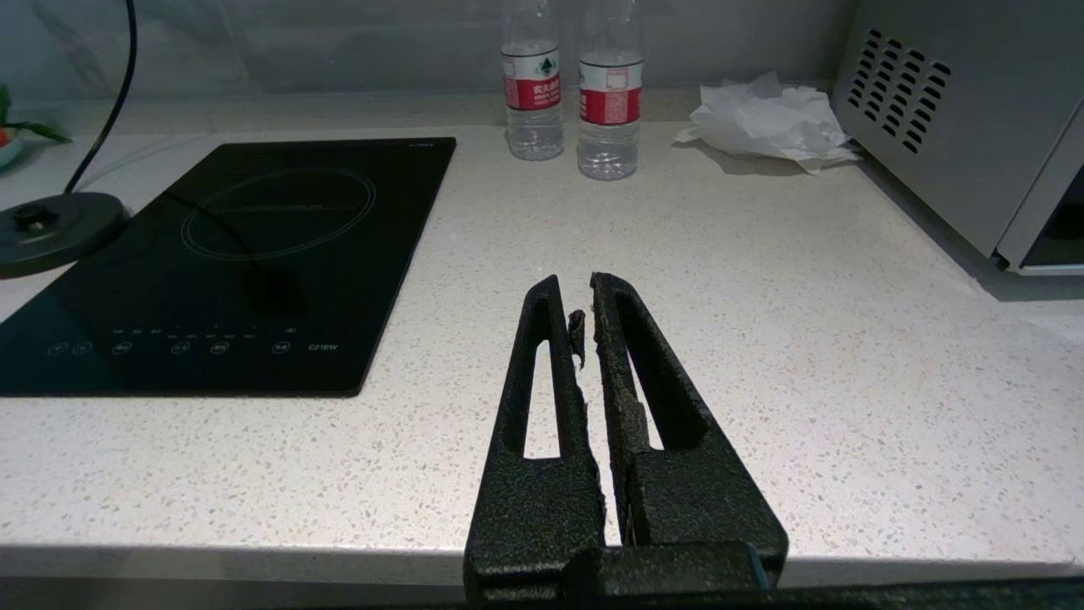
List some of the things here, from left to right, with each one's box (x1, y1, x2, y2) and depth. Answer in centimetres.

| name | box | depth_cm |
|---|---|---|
| black induction cooktop | [0, 138, 455, 396] | 46.4 |
| clear plastic water bottle | [501, 0, 563, 160] | 55.4 |
| clear plastic water bottle | [578, 0, 643, 180] | 51.1 |
| crumpled white plastic bag | [676, 72, 860, 174] | 59.9 |
| gray microwave oven | [832, 0, 1084, 275] | 41.7 |

